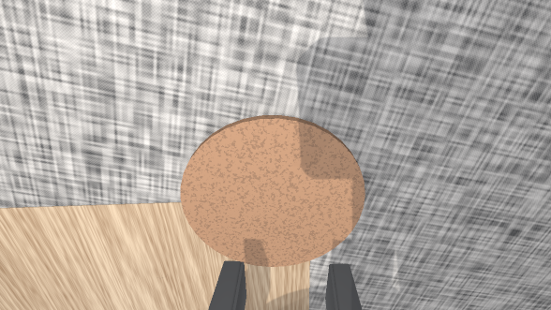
The distance from the camera to the coaster at pixel column 273, row 191 is 14 cm.
The spot at pixel column 517, row 190 appears at a camera distance of 15 cm.
The range from the camera to the spot at pixel column 424, row 55 is 12 cm.
Measured from the camera, the spot at pixel column 241, row 182 is 14 cm away.
In this image, the depth of the spot at pixel column 295, row 164 is roughly 14 cm.
